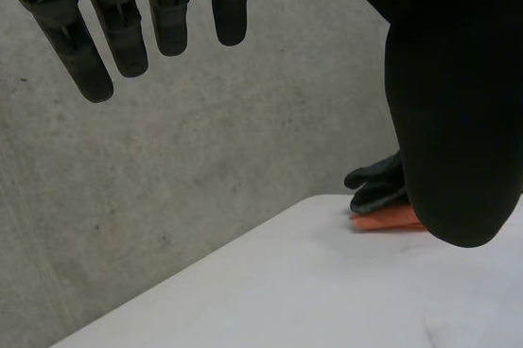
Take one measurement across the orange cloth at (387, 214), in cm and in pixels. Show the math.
Real size ~ 4.0 cm
Endpoints: (387, 206), (388, 229)
Size in pixels = sqrt((388 - 387)**2 + (229 - 206)**2) = 23 px
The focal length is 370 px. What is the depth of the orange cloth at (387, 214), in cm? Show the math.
Distance = focal length * real size / size in pixels = 370 * 4.0 / 23 = 64.3 cm
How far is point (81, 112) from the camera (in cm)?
65.3
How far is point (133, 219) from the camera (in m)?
0.708
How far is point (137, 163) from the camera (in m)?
0.715
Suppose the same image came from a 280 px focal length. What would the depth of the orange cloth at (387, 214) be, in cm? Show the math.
Distance = focal length * real size / size in pixels = 280 * 4.0 / 23 = 48.7 cm
